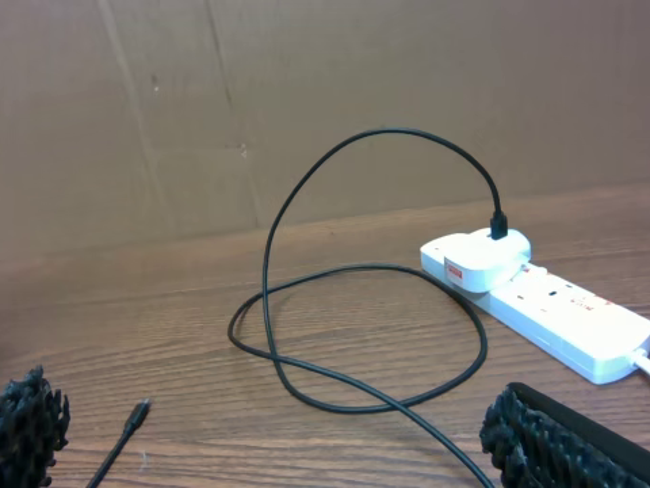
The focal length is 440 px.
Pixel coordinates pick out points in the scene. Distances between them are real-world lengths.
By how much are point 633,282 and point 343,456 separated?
303mm

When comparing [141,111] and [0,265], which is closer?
[141,111]

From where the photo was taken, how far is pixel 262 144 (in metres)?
0.606

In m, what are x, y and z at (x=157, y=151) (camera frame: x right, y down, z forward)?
(-0.244, -0.135, 0.619)

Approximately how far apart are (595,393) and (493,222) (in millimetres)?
151

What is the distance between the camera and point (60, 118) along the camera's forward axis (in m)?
0.607

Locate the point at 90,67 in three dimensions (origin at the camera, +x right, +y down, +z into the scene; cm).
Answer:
(-32.4, -24.4, 57.4)

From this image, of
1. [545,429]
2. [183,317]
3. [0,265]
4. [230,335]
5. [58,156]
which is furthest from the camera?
[0,265]

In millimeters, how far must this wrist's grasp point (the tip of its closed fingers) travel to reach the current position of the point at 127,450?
290

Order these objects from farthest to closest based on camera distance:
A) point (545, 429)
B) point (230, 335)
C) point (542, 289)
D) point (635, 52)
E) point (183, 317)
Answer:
point (635, 52), point (183, 317), point (230, 335), point (542, 289), point (545, 429)

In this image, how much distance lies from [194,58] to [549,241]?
0.482 metres

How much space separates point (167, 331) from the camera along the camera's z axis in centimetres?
45.1

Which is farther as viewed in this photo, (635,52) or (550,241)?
(635,52)

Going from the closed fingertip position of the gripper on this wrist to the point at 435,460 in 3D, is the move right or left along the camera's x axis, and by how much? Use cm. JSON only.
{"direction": "right", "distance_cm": 7.7}

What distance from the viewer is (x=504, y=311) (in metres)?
0.379

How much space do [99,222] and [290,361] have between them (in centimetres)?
46.6

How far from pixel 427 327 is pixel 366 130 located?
297mm

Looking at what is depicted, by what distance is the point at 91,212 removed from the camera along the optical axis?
667mm

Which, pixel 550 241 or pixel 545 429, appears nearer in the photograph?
pixel 545 429

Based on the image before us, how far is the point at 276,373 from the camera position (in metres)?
0.371

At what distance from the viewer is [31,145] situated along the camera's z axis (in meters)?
0.627

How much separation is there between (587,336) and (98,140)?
2.076ft

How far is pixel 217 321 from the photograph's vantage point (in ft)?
1.484

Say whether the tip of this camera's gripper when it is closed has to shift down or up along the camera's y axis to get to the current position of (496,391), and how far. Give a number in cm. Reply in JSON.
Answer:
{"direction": "down", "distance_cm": 7.0}

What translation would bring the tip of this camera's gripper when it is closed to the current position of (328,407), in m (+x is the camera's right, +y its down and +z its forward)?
(0.011, 0.087, 0.234)

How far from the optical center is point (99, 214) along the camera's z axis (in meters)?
0.667

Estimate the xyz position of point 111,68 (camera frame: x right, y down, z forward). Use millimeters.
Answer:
(-292, -240, 574)
